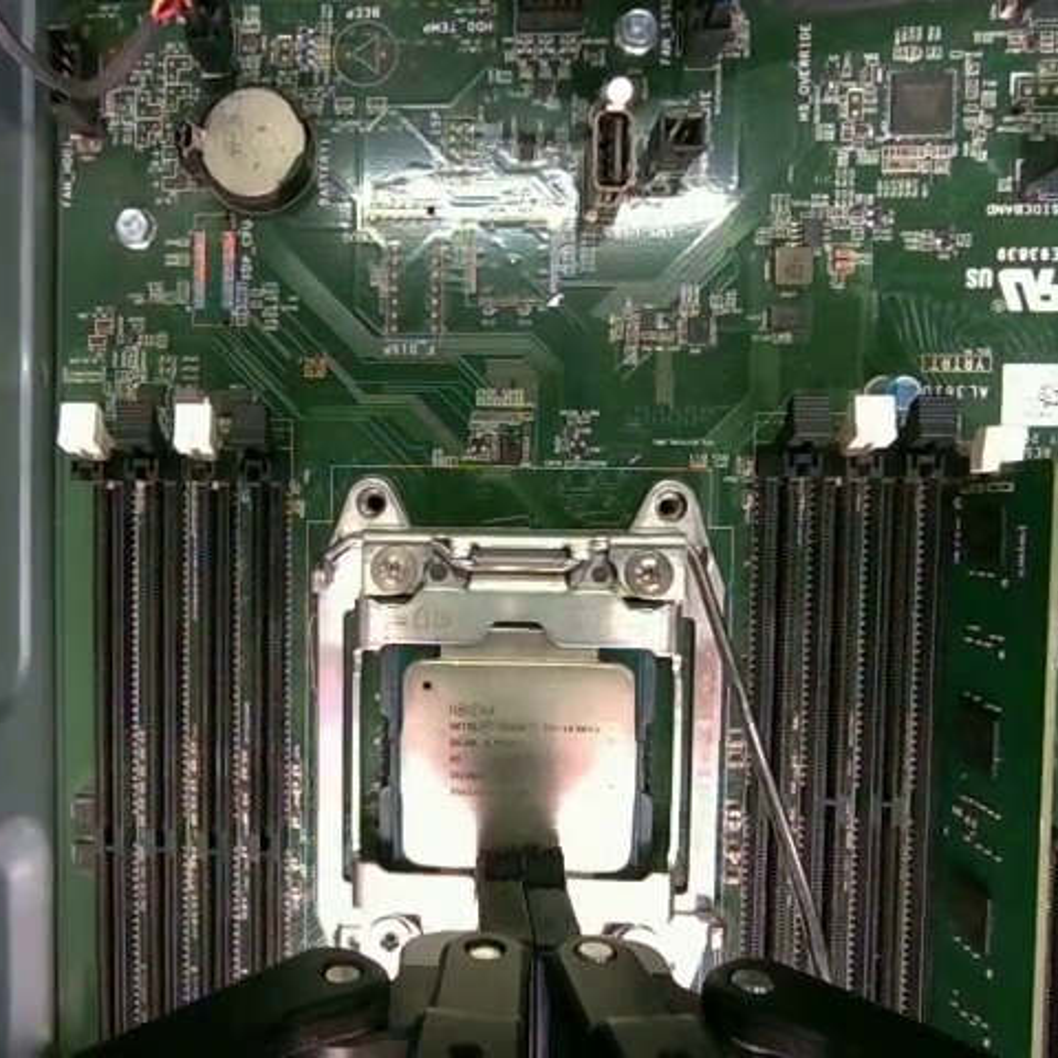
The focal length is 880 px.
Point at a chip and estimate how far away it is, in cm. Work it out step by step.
Pixel: (920, 93)
Edge pixels: (889, 103), (953, 103)
Size in pixels = 953 - 889 = 64 px
True size: about 1.1 cm
Distance = focal length * true size / size in pixels = 880 * 1.1 / 64 = 15.1 cm
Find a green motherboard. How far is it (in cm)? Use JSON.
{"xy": [583, 254], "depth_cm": 16.2}
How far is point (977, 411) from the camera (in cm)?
15.9
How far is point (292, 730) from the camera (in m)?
0.17
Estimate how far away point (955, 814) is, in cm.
15.1
